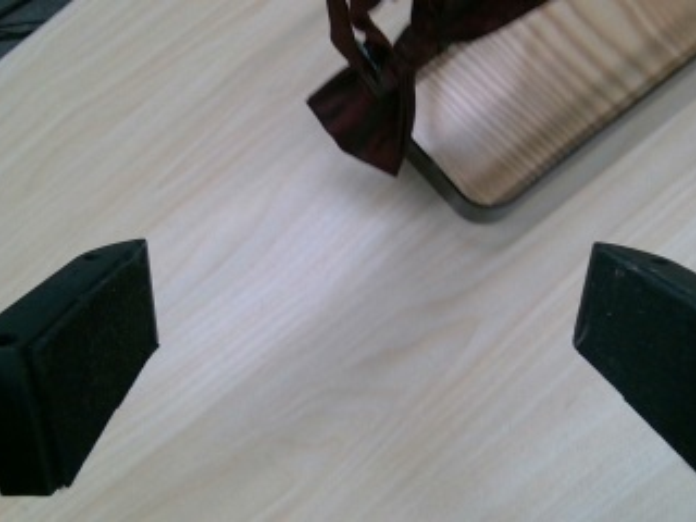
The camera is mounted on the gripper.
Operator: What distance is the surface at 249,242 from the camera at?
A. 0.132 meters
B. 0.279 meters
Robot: B
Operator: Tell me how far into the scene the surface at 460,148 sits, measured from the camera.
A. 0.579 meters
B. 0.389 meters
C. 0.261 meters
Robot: C
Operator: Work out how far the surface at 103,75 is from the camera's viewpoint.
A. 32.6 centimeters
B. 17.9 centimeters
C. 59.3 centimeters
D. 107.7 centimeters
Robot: A
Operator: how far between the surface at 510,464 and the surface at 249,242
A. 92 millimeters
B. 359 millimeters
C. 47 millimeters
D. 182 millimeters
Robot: D
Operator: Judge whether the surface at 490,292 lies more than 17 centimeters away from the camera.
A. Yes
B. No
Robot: A
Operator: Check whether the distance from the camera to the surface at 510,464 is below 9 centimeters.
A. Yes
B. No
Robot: B
